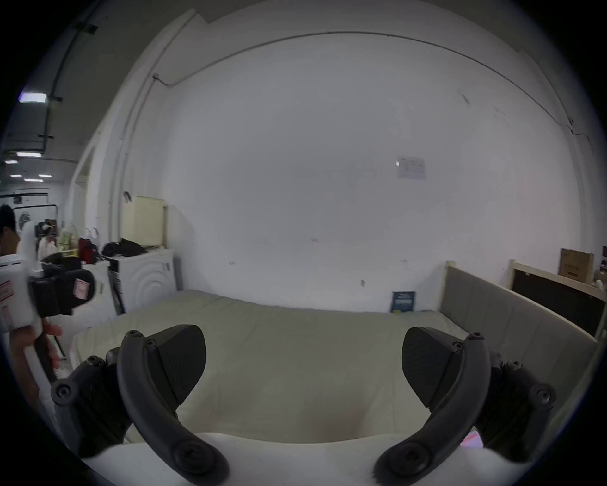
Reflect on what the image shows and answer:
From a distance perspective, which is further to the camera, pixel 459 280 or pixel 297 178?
pixel 297 178

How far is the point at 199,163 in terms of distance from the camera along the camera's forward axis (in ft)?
4.393

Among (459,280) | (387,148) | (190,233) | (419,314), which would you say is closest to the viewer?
(459,280)

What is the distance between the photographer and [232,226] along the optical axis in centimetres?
129.8

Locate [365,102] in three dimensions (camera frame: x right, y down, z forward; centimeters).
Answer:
(46.1, -104.0, 100.9)

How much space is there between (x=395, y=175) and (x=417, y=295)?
82.2 centimetres

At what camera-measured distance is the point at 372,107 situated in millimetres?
1003

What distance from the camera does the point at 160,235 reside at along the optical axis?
4.508 feet

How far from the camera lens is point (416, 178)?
0.990m

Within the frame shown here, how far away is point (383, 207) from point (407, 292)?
598 mm

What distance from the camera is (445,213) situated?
0.954 m

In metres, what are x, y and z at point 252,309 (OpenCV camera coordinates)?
(-0.334, 0.432, 1.087)

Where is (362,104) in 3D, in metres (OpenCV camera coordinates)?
(0.431, -1.024, 1.017)

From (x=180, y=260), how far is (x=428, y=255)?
6.779 ft

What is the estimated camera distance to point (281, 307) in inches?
46.78

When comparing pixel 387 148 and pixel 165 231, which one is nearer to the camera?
pixel 387 148

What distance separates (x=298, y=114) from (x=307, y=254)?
3.442 ft

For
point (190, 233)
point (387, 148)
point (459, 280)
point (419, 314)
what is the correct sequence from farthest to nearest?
point (190, 233) → point (387, 148) → point (419, 314) → point (459, 280)

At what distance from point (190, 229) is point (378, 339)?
5.362ft

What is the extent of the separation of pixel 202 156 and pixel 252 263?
107.7 centimetres

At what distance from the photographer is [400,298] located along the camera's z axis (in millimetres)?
1074

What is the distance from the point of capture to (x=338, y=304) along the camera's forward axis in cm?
115.9
